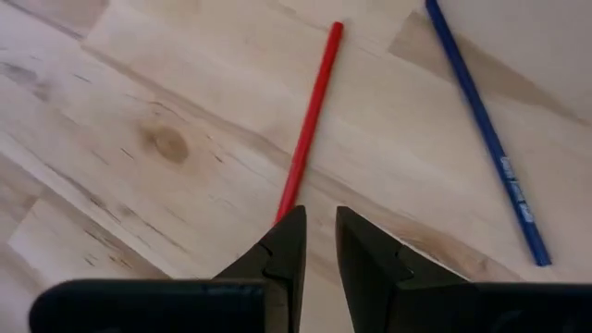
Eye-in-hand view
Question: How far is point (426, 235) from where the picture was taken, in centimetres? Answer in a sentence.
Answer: From the lens, point (426, 235) is about 16.1 cm away.

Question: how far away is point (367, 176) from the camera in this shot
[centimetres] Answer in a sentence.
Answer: The depth of point (367, 176) is 17.0 cm.

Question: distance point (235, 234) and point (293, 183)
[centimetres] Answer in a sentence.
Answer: Measured point to point, point (235, 234) and point (293, 183) are 4.5 cm apart.

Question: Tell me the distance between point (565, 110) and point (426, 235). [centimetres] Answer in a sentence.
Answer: From point (565, 110) to point (426, 235) it is 10.2 cm.

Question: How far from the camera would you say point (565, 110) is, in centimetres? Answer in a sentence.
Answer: The camera is separated from point (565, 110) by 16.1 cm.

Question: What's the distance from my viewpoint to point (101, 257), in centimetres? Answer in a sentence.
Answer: The camera sees point (101, 257) at a depth of 18.3 cm.

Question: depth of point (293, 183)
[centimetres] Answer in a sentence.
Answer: Along the camera's viewing axis, point (293, 183) is 17.2 cm out.

